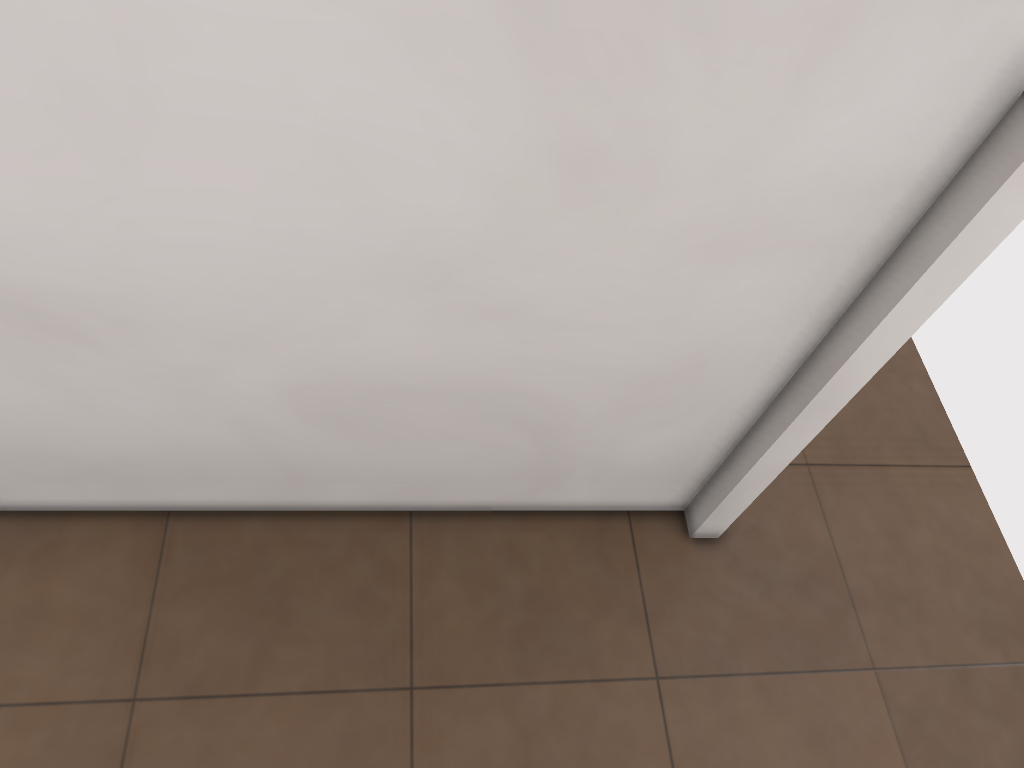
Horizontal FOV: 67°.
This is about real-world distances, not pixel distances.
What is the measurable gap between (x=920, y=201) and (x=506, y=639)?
0.787 metres

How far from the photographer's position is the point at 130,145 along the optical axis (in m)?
0.619

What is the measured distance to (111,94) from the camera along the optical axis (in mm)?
580

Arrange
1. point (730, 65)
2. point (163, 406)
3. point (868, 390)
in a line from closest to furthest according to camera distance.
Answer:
point (730, 65) → point (163, 406) → point (868, 390)

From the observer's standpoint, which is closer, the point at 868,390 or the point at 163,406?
the point at 163,406

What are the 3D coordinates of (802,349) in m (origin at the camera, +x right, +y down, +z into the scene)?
(0.352, -0.042, 0.934)

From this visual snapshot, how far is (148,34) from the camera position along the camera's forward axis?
544 millimetres

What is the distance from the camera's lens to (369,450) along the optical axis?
1.055 metres

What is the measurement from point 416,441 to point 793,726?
0.696 m

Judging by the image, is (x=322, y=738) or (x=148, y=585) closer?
(x=322, y=738)

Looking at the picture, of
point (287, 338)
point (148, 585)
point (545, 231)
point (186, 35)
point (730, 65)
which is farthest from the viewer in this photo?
point (148, 585)

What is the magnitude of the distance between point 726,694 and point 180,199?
0.989 m

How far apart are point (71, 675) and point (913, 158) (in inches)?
45.44

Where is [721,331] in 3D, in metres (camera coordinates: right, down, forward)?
(0.242, -0.061, 0.890)

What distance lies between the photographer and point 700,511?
4.073 ft

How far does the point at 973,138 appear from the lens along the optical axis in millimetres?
681

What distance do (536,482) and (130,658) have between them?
0.609m

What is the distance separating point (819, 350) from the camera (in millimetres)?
925

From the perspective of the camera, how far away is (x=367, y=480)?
3.700ft

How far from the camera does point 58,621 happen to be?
104.6cm

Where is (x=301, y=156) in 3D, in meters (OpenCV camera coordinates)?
(-0.175, -0.189, 0.641)

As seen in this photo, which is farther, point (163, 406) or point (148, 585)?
point (148, 585)

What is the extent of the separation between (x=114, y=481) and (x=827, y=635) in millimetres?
1097
